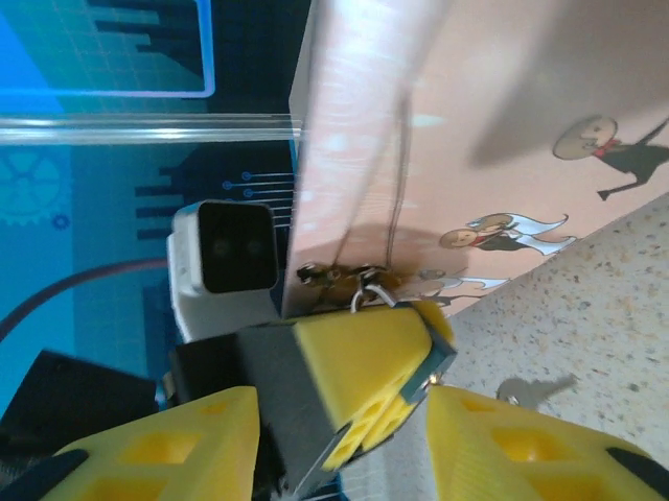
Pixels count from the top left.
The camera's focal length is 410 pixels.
depth from camera for pixel 496,68
(in centimetres) Round it. -> 6 cm.
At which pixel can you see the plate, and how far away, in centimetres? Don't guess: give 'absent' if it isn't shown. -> absent
Point to the tiny padlock. Don't guess: give 'absent' if it isn't shown. -> 363,288
From pixel 158,40, how far is pixel 147,48 (centimetres)? Round it. -> 3 cm.
